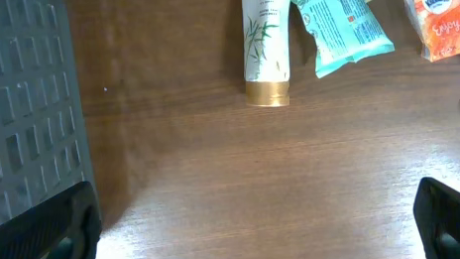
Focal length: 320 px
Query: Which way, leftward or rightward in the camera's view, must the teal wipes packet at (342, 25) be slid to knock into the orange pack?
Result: Rightward.
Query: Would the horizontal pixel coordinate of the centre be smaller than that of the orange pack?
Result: Yes.
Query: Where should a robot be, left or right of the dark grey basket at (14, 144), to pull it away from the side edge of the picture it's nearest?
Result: Right.
